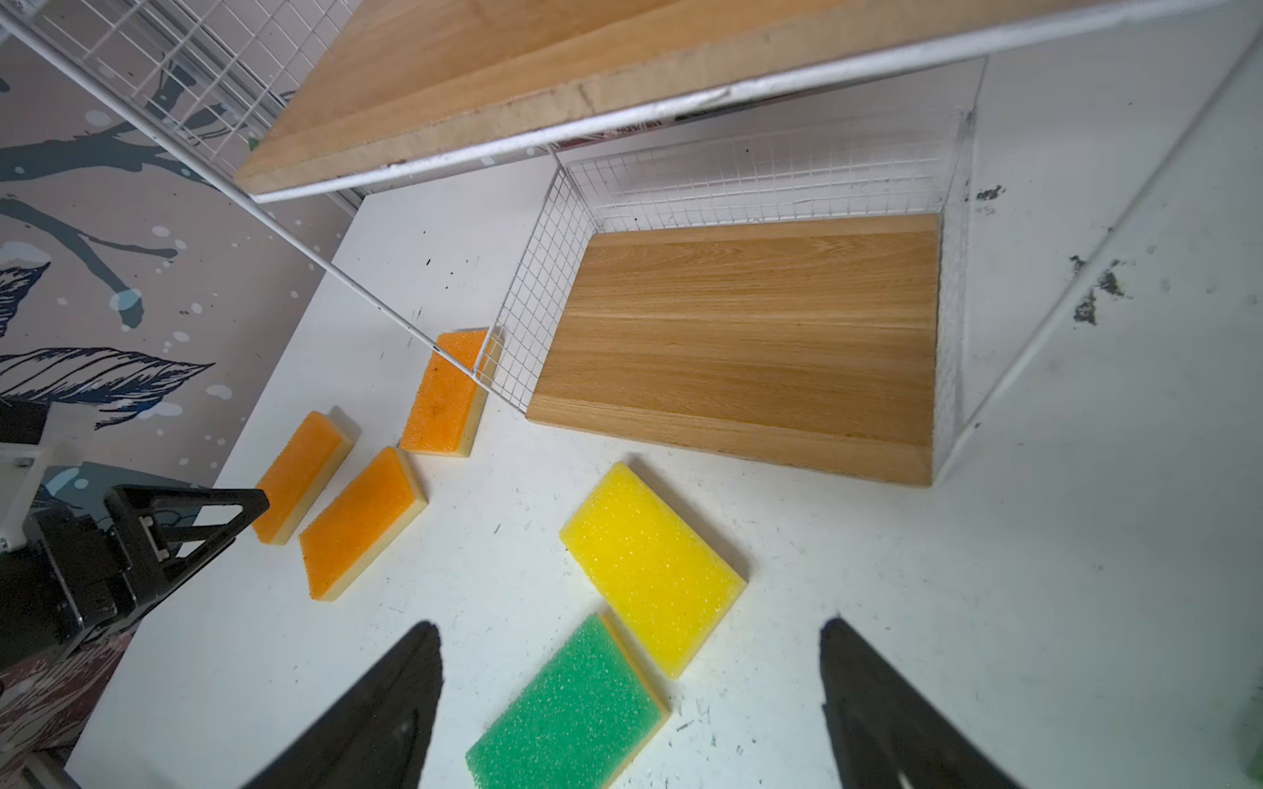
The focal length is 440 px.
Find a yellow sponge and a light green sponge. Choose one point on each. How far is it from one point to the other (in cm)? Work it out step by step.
Yellow sponge: at (653, 567), depth ≈ 28.2 cm
Light green sponge: at (568, 711), depth ≈ 26.6 cm
Difference in the image plane ≈ 9.1 cm
Depth difference = 28.2 - 26.6 = 1.6 cm
Total distance = sqrt(difference in the image plane^2 + depth difference^2) = sqrt(9.1^2 + 1.6^2) = 9.2 cm
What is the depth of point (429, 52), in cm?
15.6
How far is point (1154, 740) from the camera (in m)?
0.193
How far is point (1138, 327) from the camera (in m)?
0.254
